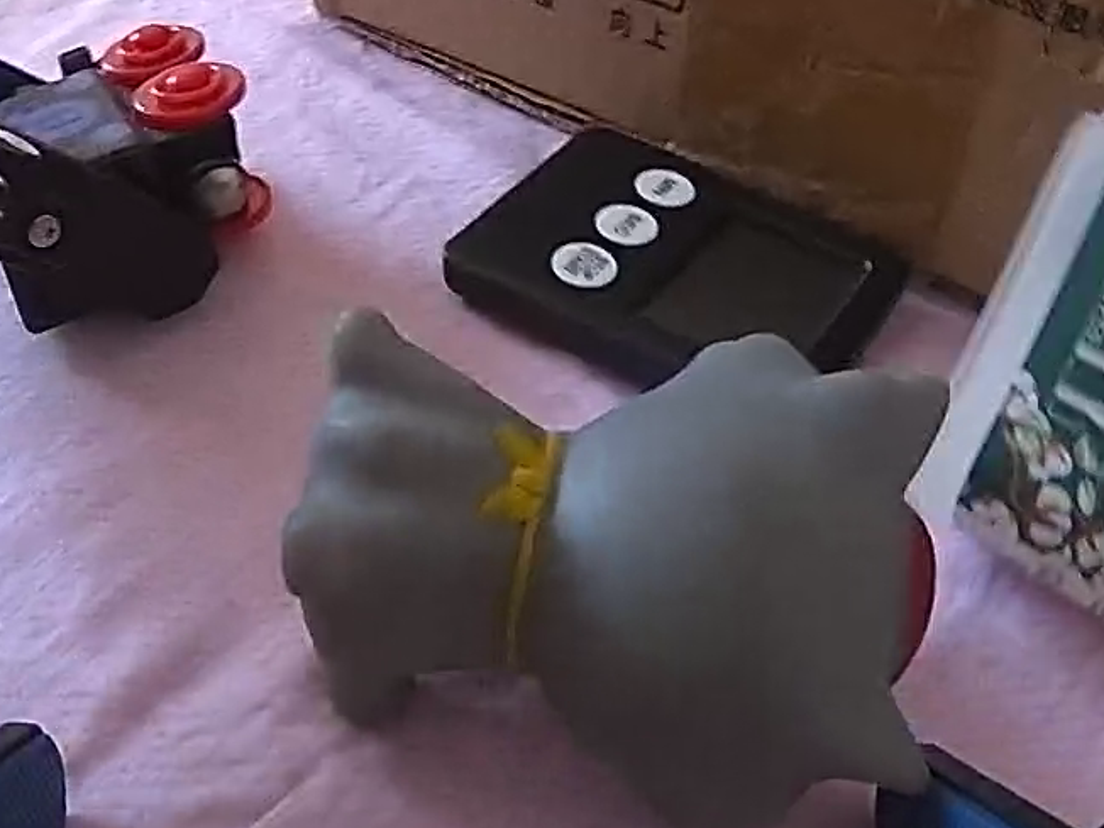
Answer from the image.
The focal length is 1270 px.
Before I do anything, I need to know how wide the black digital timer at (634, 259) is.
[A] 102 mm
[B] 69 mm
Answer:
[B] 69 mm
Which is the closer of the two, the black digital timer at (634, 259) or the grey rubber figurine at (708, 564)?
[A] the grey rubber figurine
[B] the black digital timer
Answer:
[A] the grey rubber figurine
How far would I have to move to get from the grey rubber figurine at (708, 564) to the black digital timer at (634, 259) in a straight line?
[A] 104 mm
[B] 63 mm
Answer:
[A] 104 mm
